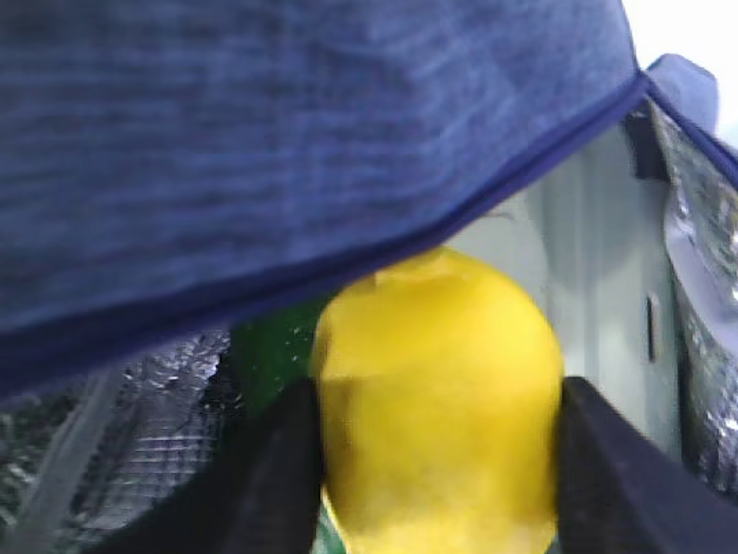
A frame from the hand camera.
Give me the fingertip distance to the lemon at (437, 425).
It measures 0.7 inches.
